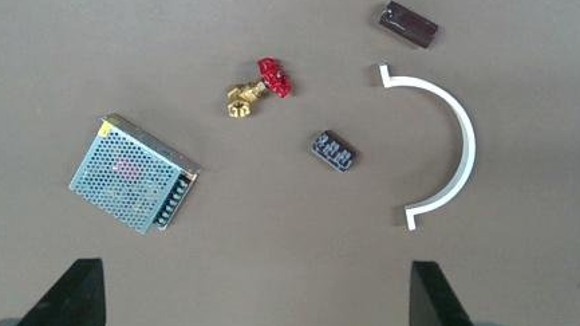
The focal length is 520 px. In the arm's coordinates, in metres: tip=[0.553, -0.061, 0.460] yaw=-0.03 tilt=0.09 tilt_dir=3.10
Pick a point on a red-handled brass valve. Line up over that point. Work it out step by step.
Red-handled brass valve: pixel (245, 94)
Spot straight below the gripper: (315, 110)
Error right in the image ≈ -0.079 m
Error up in the image ≈ 0.024 m
Image right, in the arm's axes = (cos(yaw), sin(yaw)) = (cos(-0.03), sin(-0.03)) = (1.000, -0.030)
Image up, in the arm's axes = (-sin(yaw), cos(yaw)) = (0.030, 1.000)
Move = error right × image right + error up × image up = -0.079 × (1.000, -0.030) + 0.024 × (0.030, 1.000) = (-0.078, 0.026) m
New position = tip + move = (0.553, -0.061) + (-0.078, 0.026) = (0.475, -0.035) m
Length of the move = √((-0.078)² + 0.026²) = 0.082 m
Lined up already (within 0.02 m)? 0.082 ≥ 0.02, so no
